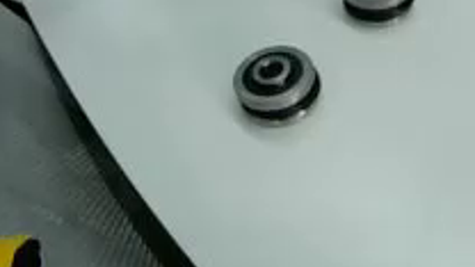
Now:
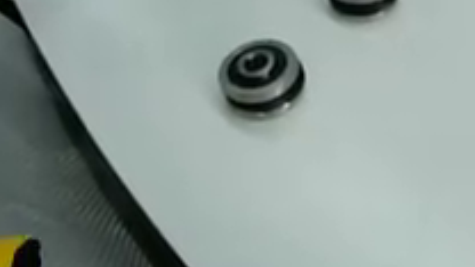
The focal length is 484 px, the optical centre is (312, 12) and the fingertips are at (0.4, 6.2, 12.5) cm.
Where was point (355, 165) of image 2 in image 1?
[371, 174]
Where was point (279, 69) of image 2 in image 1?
[295, 76]
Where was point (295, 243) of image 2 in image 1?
[311, 252]
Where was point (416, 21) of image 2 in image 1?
[430, 26]
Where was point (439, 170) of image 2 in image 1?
[455, 180]
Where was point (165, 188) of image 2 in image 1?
[178, 194]
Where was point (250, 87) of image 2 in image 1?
[265, 95]
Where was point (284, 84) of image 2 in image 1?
[300, 92]
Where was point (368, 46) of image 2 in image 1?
[383, 52]
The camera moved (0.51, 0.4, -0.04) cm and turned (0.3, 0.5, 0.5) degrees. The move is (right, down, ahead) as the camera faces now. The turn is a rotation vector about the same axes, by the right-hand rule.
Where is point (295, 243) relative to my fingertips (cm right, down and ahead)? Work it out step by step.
Match in image 1: (311, 252)
Lens distortion: significant, but it mostly cancels in the depth
Without the rotation = (311, 252) rotated by (-0.3, -0.5, -0.5) degrees = (309, 255)
Parallax in x = 309 − 295 = 14 px
Pixels from centre = 309 − 312 = -3 px
Depth = (focal length × move right − pixels from centre × move ahead) ÷ parallax = (484 × 0.51 − (-3) × (-0.04)) ÷ 14 = (246.84 − 0.12) ÷ 14 = 246.72 ÷ 14 = 17.6 cm
Right of the camera ≈ -0.6 cm
Down from the camera ≈ 9.1 cm
Offset = (right, down, depth) − fingertips = (-0.6, 9.1, 17.6) − (0.4, 6.2, 12.5) = (-1.0, 2.9, 5.1) cm
Would closing now pinch that exact spot? no
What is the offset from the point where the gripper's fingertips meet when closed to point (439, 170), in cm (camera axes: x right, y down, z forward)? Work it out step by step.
Match in image 1: (455, 180)
Lens distortion: too large to triangulate
Depth ≈ 20.0 cm
Right of the camera ≈ 5.6 cm
Down from the camera ≈ 7.0 cm
Offset = (right, down, depth) − fingertips = (5.6, 7.0, 20.0) − (0.4, 6.2, 12.5) = (5.2, 0.8, 7.5) cm
Would closing now pinch that exact spot? no
